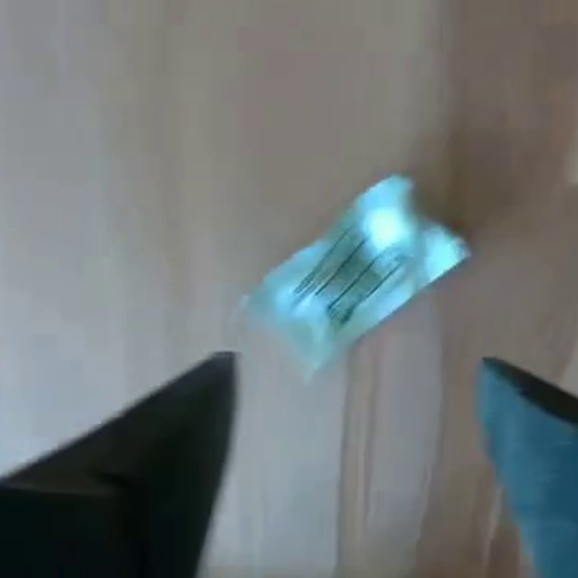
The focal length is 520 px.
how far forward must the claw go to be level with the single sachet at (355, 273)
I'd say 0.051 m.
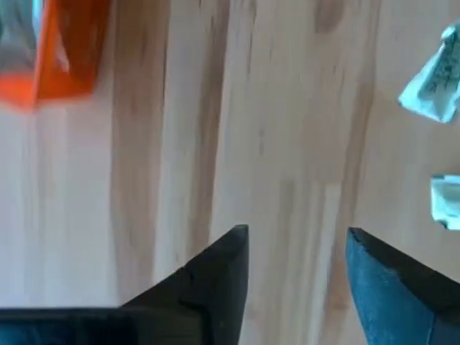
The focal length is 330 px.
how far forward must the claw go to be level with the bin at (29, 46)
I'd say 0.127 m.
